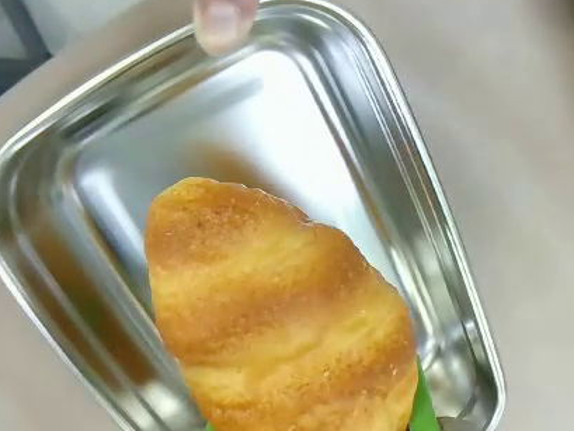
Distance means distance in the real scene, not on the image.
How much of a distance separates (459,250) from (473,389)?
0.070m

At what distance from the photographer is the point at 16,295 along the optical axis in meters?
0.138

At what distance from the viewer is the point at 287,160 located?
0.637ft

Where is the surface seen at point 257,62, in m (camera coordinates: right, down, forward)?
(-0.011, -0.055, 0.179)

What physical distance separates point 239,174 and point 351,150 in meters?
0.044

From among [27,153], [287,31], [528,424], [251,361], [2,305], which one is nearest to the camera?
[251,361]

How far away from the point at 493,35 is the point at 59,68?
6.71 inches

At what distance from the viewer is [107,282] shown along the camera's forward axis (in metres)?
0.192

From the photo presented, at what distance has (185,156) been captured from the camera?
0.621 feet

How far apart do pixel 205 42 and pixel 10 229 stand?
86mm

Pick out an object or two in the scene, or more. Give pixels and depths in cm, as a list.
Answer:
- bread [279,351]: 9.9 cm

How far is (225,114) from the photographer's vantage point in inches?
7.31

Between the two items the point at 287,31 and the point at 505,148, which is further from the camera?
the point at 505,148

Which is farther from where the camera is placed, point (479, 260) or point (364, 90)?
point (479, 260)

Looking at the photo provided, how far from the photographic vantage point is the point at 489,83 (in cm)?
19.5

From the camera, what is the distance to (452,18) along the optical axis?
0.608ft

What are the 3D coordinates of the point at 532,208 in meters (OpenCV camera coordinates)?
(0.112, -0.005, 0.215)

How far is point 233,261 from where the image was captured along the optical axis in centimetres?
10.0
